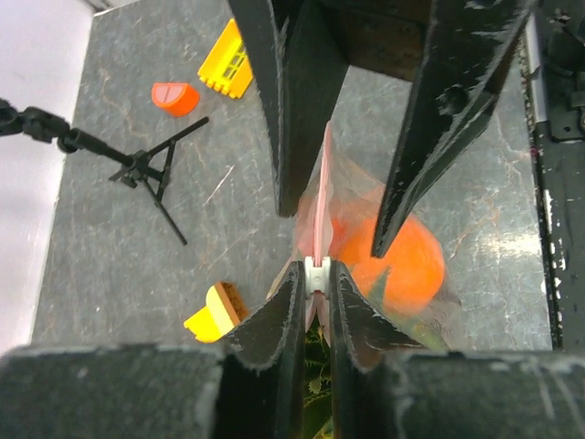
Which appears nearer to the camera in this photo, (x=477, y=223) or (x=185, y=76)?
(x=477, y=223)

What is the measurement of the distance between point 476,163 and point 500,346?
194mm

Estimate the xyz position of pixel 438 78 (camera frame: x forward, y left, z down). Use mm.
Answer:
(108, -41, -40)

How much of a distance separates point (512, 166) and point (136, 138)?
0.54 m

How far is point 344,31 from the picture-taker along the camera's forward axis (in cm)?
15.4

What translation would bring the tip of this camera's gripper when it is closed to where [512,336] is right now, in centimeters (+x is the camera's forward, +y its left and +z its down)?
(22.2, -20.7, 9.6)

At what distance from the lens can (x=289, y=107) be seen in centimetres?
14.5

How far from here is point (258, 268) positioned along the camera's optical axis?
499mm

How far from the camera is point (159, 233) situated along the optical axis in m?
0.58

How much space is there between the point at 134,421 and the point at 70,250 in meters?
0.69

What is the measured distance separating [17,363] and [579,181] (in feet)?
1.53

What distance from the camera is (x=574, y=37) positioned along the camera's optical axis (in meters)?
0.35

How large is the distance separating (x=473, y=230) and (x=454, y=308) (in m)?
0.09

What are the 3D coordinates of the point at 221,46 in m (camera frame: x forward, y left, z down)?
(0.582, 0.102, -0.252)

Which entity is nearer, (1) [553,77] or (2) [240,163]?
(1) [553,77]

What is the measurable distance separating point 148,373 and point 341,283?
0.283 ft

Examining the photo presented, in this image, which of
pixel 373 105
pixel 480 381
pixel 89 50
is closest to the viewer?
pixel 480 381

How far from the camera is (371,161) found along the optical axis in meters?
0.47

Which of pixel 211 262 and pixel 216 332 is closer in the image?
pixel 216 332

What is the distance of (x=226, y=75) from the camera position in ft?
1.92

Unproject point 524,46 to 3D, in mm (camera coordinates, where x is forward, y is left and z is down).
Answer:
(439, -271, -203)

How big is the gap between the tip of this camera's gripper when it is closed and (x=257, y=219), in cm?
37.3

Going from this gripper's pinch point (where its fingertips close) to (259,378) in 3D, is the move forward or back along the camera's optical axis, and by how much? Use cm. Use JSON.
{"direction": "back", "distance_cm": 11.0}

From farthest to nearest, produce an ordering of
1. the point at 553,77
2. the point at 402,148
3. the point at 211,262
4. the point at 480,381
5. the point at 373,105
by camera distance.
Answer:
the point at 211,262 > the point at 373,105 > the point at 553,77 > the point at 402,148 > the point at 480,381

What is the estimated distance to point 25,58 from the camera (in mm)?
674

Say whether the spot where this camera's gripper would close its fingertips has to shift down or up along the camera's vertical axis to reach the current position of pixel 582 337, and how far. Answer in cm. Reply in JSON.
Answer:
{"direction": "down", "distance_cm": 9.1}

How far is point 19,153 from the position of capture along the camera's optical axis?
0.66m
